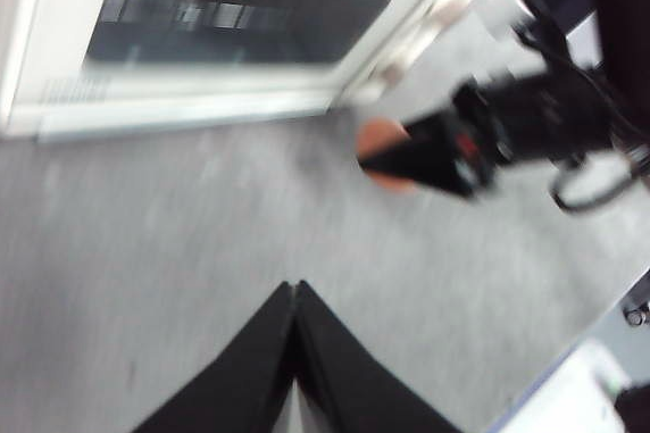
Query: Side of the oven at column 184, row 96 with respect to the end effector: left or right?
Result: left
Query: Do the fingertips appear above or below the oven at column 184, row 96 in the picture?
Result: below
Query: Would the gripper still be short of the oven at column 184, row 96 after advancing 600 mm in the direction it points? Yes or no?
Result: no
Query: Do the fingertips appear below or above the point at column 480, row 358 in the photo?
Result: above
